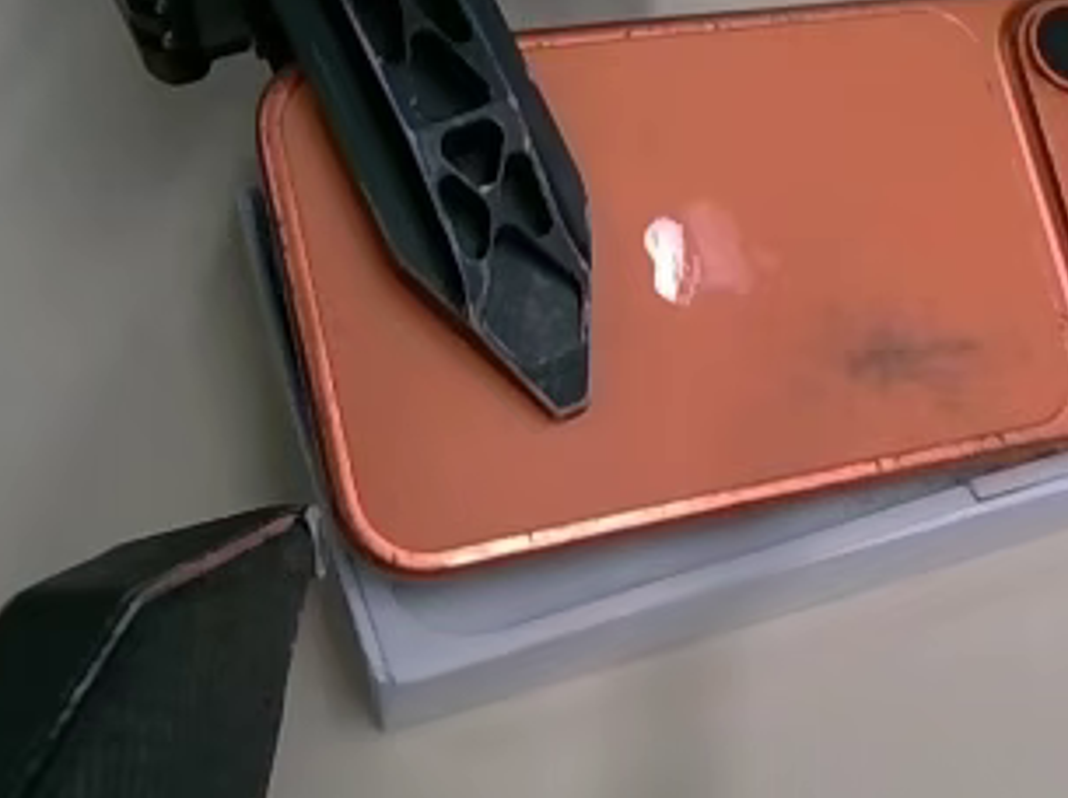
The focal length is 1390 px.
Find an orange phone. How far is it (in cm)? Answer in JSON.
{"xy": [929, 232], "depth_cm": 23.2}
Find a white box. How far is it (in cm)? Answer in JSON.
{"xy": [470, 638], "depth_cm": 20.9}
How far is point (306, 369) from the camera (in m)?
0.195
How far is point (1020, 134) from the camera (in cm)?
24.3
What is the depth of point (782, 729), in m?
0.222
